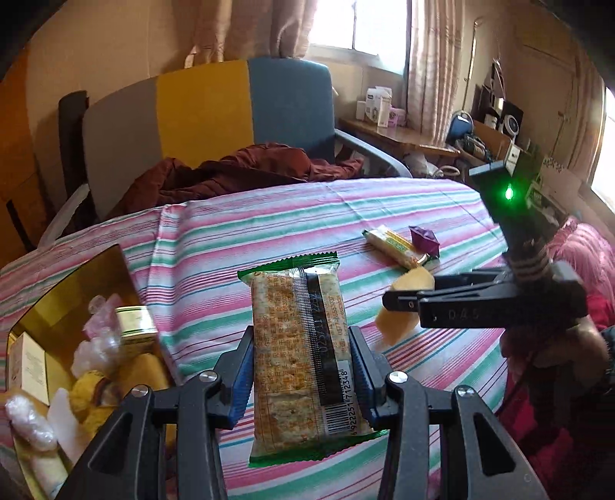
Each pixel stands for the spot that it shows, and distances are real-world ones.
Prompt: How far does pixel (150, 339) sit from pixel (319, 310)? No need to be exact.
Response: 141 mm

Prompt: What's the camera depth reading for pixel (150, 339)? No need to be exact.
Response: 155 mm

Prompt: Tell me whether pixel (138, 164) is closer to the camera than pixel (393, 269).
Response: no

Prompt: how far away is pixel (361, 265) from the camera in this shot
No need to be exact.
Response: 320 mm

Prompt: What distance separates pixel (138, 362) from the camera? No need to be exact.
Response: 139 mm

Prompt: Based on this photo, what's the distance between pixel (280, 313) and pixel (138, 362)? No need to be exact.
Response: 128 mm

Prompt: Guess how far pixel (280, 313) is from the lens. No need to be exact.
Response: 110 mm

